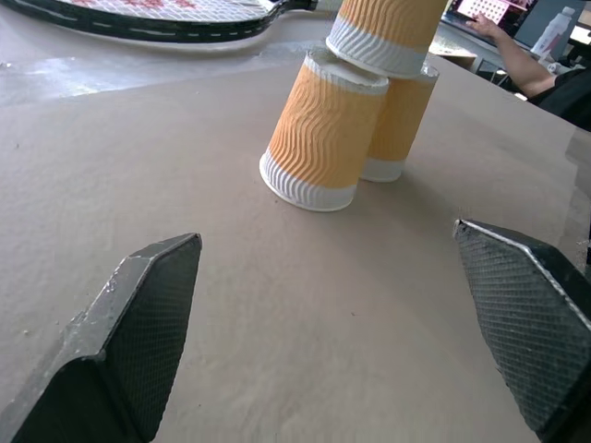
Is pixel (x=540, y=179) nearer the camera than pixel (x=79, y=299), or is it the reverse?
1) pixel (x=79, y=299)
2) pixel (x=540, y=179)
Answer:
1
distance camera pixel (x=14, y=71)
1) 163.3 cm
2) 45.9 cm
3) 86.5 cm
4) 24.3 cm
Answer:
4
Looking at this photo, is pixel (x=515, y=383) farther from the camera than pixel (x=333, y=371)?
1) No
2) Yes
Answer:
1
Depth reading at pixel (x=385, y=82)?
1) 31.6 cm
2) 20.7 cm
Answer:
2
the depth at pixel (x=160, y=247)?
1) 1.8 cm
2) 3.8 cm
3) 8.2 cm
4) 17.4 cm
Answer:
3
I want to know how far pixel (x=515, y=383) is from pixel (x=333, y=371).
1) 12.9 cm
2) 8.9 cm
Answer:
2
